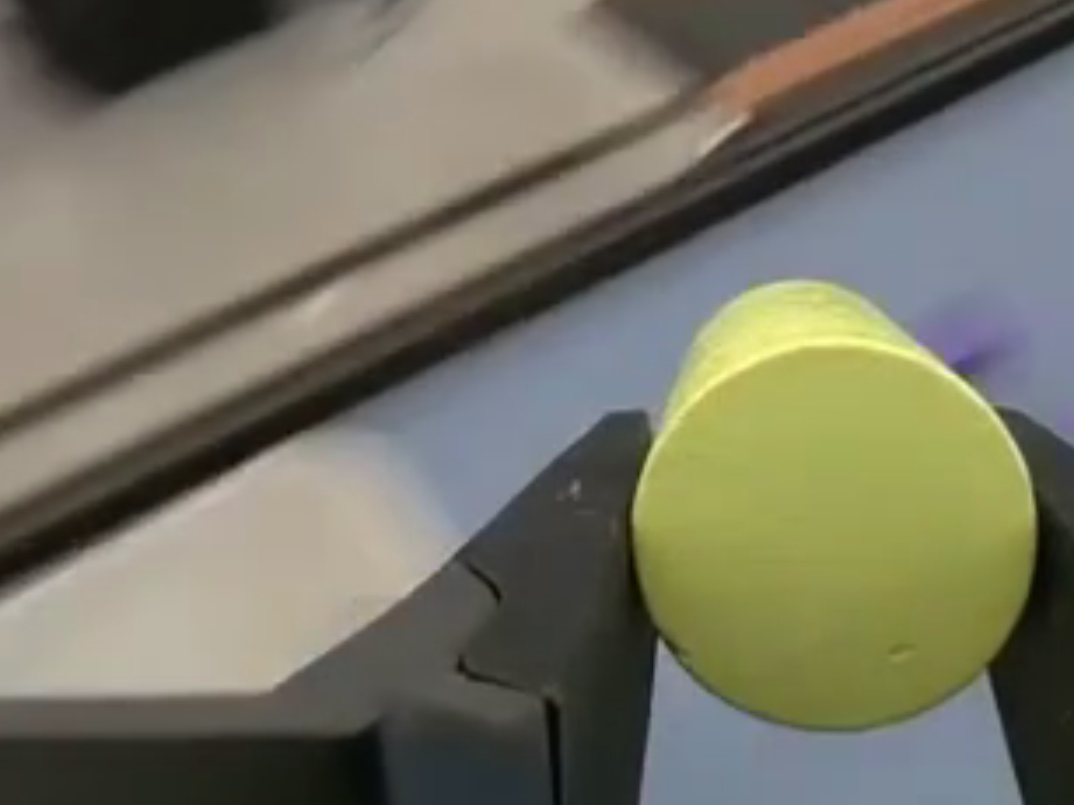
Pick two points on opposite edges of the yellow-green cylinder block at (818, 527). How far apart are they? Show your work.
Real size ≈ 3.1 cm
Opposite edges: (696, 677), (950, 368)
Apparent size = √((950 − 696)² + (677 − 368)²) = 400 px
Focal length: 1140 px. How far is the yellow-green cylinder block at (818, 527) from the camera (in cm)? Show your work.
Distance from the camera = focal length × real size ÷ apparent size = 1140 × 3.1 ÷ 400 = 8.8 cm
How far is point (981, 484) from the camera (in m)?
0.084
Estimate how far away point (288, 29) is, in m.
2.330
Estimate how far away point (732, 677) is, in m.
0.087
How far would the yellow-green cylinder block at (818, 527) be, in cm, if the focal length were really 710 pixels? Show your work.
Distance from the camera = focal length × real size ÷ apparent size = 710 × 3.1 ÷ 400 = 5.5 cm
